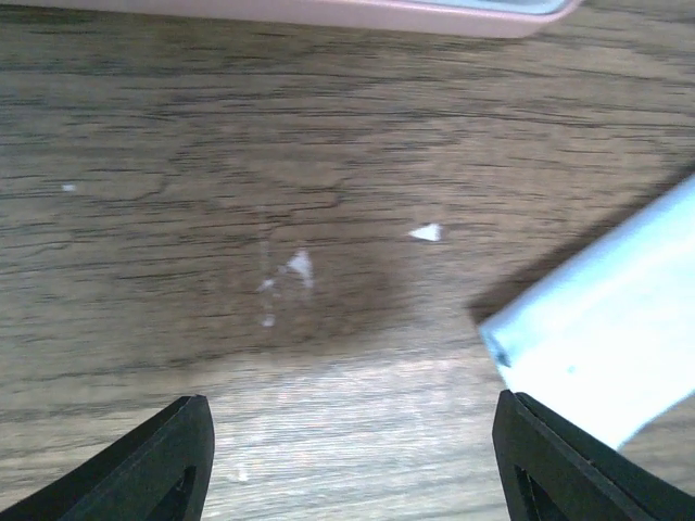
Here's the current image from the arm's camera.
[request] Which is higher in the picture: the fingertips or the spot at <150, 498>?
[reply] the fingertips
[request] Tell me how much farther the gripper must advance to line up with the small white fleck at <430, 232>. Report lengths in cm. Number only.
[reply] 4.4
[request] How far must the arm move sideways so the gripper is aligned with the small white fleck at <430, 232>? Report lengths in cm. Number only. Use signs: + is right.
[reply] 2.2
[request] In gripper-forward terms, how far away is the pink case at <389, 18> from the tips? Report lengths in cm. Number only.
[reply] 5.4
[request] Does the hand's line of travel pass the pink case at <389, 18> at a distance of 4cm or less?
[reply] nope
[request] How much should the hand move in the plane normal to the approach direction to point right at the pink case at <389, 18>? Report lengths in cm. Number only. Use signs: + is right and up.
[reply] [0.9, 8.3]
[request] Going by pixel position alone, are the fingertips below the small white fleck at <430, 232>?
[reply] yep
